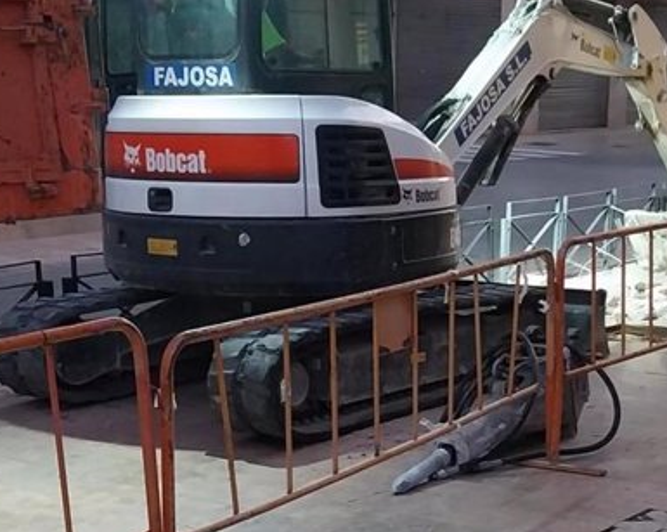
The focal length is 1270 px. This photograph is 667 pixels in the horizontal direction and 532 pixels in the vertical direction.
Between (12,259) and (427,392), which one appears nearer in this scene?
(427,392)

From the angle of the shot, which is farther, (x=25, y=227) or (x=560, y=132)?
(x=560, y=132)

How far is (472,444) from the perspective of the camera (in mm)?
6664

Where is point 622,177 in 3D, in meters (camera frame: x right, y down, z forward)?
(4.86, -1.49, 21.10)

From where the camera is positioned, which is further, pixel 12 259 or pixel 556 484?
pixel 12 259

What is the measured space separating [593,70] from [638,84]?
102 cm

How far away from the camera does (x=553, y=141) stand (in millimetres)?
26611

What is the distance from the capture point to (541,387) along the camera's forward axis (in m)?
6.84

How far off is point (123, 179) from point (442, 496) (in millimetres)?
3048

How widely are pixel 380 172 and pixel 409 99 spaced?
71.3 feet

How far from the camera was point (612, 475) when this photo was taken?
6643mm

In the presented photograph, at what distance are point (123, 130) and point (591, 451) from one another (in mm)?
3469

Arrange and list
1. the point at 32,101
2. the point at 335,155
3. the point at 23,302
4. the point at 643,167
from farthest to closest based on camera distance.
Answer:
1. the point at 643,167
2. the point at 23,302
3. the point at 335,155
4. the point at 32,101

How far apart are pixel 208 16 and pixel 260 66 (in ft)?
1.64

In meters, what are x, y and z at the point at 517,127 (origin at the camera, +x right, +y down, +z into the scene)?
(1.41, -1.06, 9.67)

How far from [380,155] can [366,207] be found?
336 millimetres

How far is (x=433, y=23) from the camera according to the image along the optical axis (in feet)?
92.7

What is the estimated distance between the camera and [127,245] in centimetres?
812

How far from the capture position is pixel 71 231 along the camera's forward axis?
15.8 m

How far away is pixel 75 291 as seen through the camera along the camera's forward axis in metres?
9.51

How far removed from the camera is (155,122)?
780 cm

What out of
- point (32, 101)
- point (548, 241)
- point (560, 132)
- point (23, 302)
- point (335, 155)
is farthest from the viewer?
point (560, 132)

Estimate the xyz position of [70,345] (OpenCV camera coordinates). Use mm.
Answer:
(-1744, 528, 8549)
